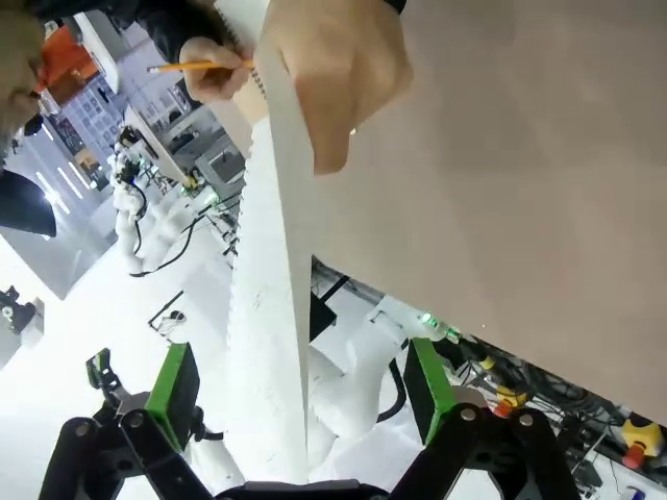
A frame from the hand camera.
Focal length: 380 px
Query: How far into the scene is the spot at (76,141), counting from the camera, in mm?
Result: 4203
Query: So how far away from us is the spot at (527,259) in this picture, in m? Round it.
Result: 0.31
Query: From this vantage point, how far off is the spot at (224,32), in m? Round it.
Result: 0.41
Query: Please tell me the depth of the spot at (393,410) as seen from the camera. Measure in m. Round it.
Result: 0.91
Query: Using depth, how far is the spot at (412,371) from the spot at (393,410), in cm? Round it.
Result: 87
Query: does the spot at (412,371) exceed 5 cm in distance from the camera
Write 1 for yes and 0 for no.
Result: 1
